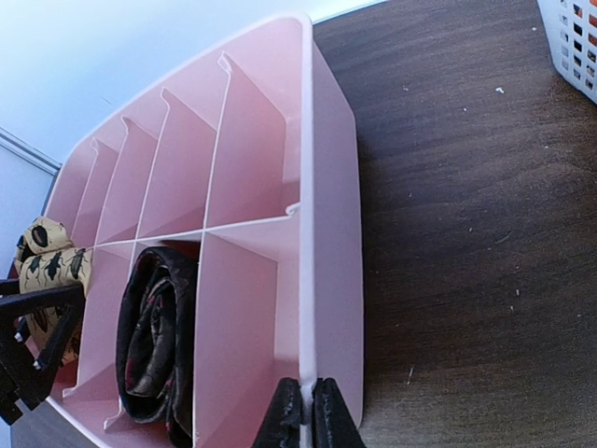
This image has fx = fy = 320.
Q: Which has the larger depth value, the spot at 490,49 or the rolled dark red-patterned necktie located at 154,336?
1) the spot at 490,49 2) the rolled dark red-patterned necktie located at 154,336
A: 1)
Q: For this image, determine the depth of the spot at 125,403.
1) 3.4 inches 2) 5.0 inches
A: 2)
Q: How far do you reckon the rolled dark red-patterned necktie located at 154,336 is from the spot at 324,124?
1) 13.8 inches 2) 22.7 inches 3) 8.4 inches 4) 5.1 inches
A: 4)
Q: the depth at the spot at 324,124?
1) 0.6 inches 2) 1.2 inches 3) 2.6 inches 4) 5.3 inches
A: 4)
